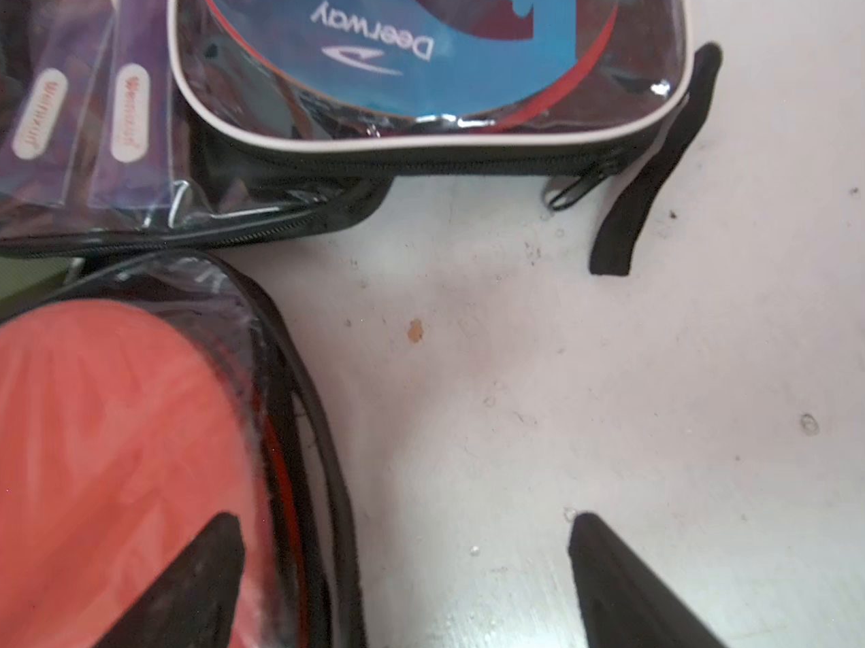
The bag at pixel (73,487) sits 4.1 in from the gripper's fingertips.
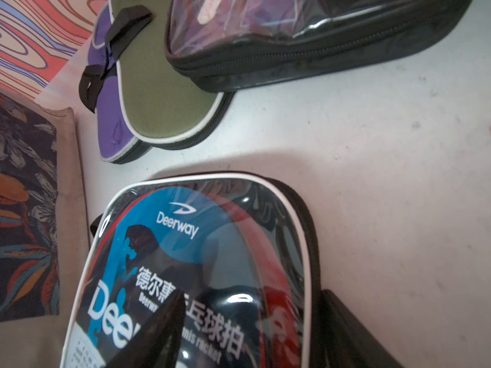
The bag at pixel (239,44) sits 4.7 in from the gripper's fingertips.
